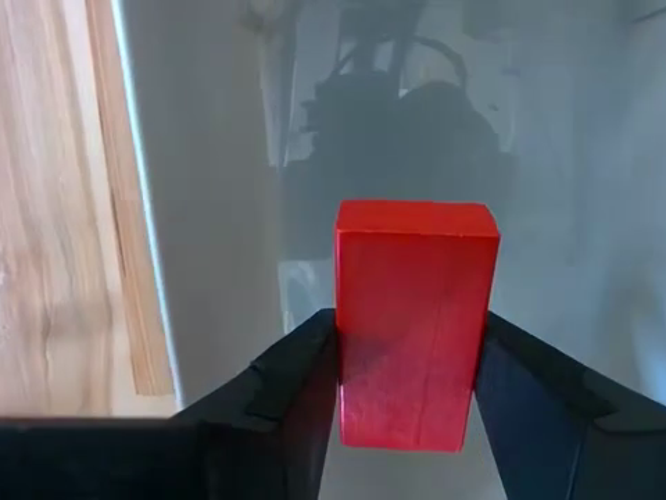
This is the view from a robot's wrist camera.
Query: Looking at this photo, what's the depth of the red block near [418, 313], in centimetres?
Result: 8.9
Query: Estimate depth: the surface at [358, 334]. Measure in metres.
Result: 0.093
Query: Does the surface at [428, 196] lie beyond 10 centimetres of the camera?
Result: Yes.
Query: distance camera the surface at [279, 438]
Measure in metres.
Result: 0.059
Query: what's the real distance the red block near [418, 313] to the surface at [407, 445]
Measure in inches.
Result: 1.5
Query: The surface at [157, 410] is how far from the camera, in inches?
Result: 7.5
